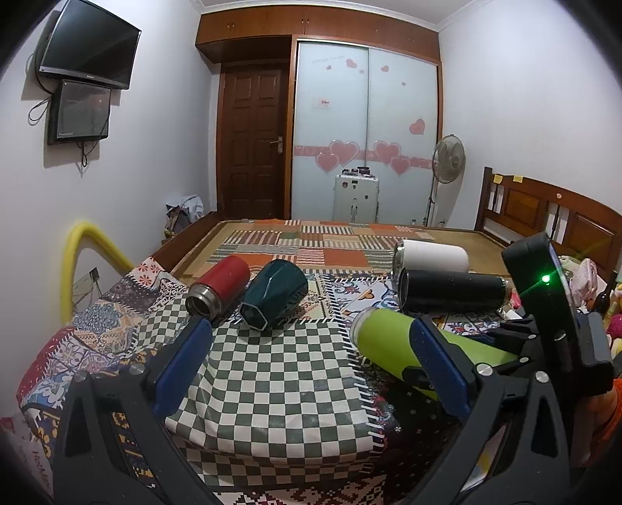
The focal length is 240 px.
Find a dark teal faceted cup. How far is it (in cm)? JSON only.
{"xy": [279, 286], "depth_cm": 28.7}
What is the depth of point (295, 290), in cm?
30.1
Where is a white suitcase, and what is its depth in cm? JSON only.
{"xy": [355, 204], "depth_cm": 185.4}
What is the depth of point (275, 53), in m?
1.927
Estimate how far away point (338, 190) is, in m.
1.845
